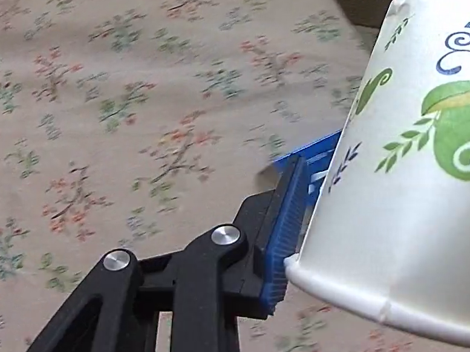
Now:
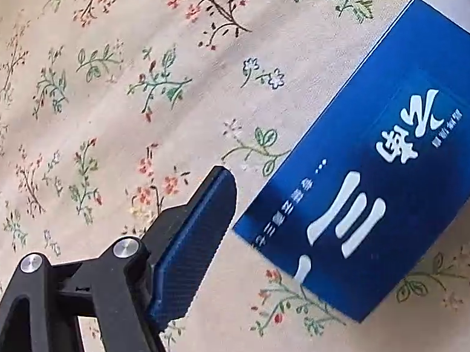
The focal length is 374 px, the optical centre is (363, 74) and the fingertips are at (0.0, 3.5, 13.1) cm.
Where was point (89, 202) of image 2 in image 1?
[120, 119]
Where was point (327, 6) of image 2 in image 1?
[328, 99]
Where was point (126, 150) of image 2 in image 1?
[176, 104]
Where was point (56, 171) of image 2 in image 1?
[97, 84]
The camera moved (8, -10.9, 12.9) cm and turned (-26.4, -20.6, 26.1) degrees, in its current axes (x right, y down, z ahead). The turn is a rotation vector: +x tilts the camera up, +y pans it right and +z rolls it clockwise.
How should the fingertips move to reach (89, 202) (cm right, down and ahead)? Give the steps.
Same point in image 1: (120, 119)
Lens distortion: too large to triangulate
Depth ~ 17.2 cm
Right of the camera ~ -16.6 cm
Down from the camera ~ 7.8 cm
Offset = (right, down, depth) - fingertips = (-16.6, 7.8, 17.2) - (0.0, 3.5, 13.1) = (-16.6, 4.3, 4.1) cm
Between the fingers? no
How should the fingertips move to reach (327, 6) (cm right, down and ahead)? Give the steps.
Same point in image 1: (328, 99)
Lens distortion: small
With the camera's turn undone = (328, 99) rotated by (26.4, 20.6, -26.1) degrees = (439, -98)
Disparity in x = 439 - 327 = 112 px
Pixels from centre = 439 - 363 = 76 px
Depth = (focal length * move right - pixels from centre * move ahead) / disparity = (374 * 8 - 76 * 12.9) / 112 = (2992 - 980.4) / 112 = 2011.6 / 112 = 18.0 cm
Right of the camera = (x - centre x) * depth / focal length = (327 - 363) * 18.0 / 374 = -1.7 cm
Down from the camera = (y - centre y) * depth / focal length = (6 - 74) * 18.0 / 374 = -3.3 cm
Offset = (right, down, depth) - fingertips = (-1.7, -3.3, 18.0) - (0.0, 3.5, 13.1) = (-1.7, -6.8, 4.9) cm
Between the fingers? no
